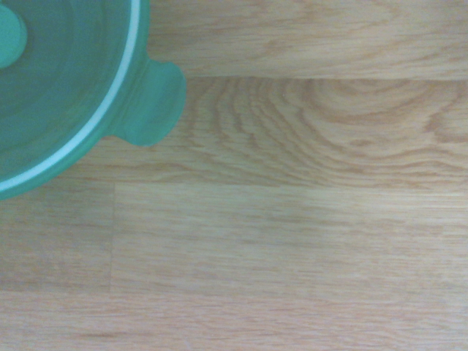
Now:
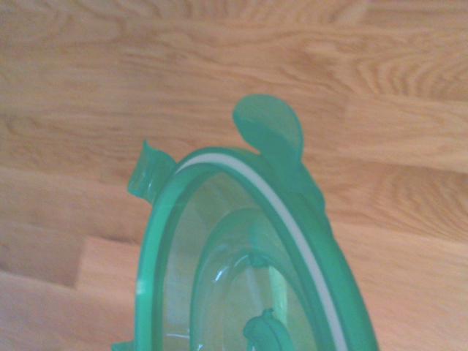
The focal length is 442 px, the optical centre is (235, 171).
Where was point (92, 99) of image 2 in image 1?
out of view
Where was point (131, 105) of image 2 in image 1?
out of view
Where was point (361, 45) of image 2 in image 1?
out of view
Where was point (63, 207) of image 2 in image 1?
out of view
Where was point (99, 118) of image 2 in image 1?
out of view
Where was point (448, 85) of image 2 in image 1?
out of view
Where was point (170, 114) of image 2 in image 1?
out of view
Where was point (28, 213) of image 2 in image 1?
out of view
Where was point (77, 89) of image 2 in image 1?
out of view
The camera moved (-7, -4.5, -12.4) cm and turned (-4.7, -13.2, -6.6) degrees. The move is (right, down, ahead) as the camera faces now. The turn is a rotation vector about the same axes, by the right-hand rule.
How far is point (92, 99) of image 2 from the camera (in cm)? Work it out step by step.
Match in image 1: out of view, so can't triangulate
Depth by eye ≈ 39.8 cm
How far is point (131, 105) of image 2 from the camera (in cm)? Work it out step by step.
Match in image 1: out of view, so can't triangulate
Depth by eye ≈ 38.7 cm
